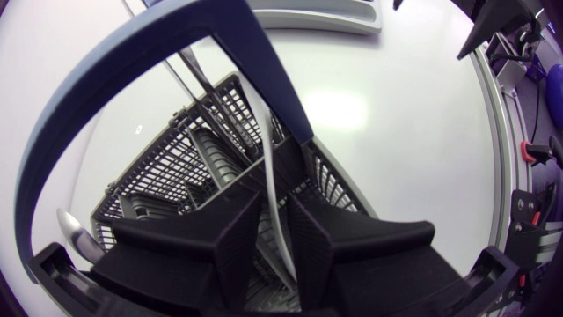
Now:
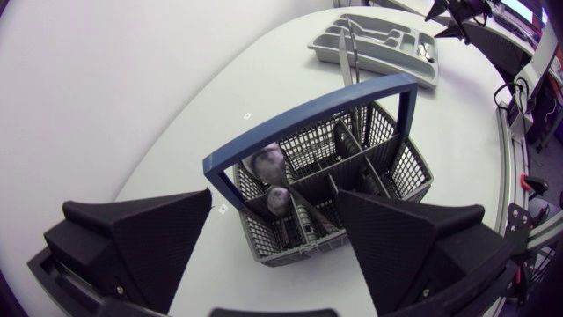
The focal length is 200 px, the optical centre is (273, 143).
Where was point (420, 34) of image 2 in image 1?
out of view
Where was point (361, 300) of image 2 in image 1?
out of view
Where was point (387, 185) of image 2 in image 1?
[314, 205]
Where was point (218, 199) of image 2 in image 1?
hidden
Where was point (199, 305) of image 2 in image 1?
out of view
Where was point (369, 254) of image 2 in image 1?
on the gripper
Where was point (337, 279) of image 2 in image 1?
out of view
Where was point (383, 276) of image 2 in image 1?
on the gripper
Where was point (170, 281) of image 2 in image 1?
on the gripper
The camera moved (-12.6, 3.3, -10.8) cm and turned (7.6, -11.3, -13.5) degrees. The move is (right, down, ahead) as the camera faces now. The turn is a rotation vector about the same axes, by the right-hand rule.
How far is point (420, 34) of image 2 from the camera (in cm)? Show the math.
In image 1: out of view, so can't triangulate
Depth: about 44.5 cm
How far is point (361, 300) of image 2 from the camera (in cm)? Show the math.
In image 1: out of view, so can't triangulate
Depth: about 20.3 cm
